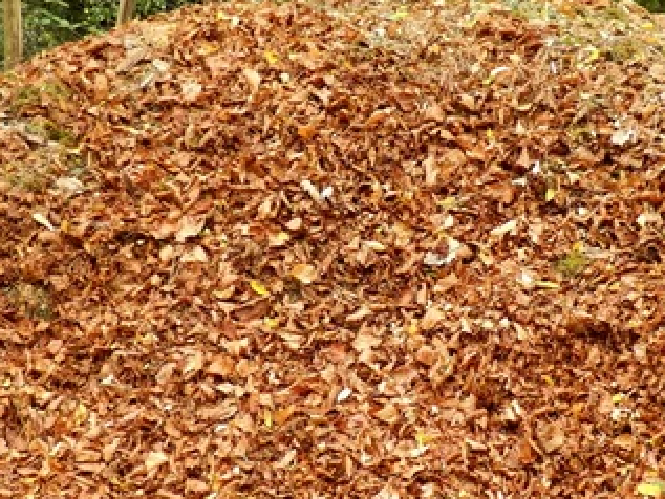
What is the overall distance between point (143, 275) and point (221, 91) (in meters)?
0.99

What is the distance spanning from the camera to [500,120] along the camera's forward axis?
4.59m

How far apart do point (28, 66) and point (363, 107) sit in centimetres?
178

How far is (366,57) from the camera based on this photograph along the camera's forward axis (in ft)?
16.2

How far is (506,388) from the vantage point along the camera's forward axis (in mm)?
3877

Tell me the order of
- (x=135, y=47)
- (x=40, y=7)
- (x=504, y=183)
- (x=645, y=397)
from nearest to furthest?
(x=645, y=397) → (x=504, y=183) → (x=135, y=47) → (x=40, y=7)

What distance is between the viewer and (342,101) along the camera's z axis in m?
4.76

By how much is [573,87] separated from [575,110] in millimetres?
149

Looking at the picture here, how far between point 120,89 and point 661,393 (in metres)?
2.83

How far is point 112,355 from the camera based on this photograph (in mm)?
4246

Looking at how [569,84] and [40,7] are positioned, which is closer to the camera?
[569,84]

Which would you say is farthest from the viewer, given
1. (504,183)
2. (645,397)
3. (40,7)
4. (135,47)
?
(40,7)

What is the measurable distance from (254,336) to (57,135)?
1460 millimetres

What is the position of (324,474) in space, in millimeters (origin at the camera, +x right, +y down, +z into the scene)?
(-30, 817, 3769)

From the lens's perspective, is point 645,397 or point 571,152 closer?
point 645,397

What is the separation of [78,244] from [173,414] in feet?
3.09

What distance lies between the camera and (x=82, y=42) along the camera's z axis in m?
5.43

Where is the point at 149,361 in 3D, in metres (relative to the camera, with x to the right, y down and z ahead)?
(-0.73, 0.45, 4.21)

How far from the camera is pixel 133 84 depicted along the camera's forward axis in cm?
501

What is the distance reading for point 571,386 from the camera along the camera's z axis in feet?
12.6

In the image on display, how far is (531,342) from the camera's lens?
3.95 meters

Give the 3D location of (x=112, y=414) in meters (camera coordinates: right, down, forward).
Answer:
(-0.85, 0.64, 4.09)

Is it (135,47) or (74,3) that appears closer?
(135,47)
